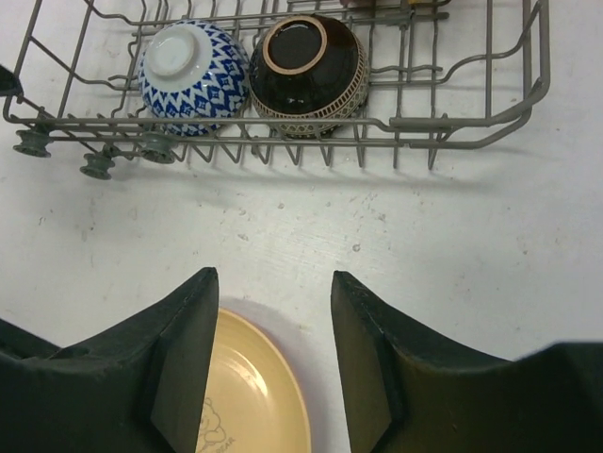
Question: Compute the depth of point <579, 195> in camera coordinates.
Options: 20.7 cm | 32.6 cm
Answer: 32.6 cm

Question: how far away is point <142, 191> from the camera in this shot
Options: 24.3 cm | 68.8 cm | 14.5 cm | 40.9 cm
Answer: 40.9 cm

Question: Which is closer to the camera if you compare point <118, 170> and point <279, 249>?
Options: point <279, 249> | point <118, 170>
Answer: point <279, 249>

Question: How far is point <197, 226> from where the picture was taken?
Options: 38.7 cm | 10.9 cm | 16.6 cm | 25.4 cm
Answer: 38.7 cm

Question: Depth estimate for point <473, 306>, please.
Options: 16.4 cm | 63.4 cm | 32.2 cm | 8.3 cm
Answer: 32.2 cm

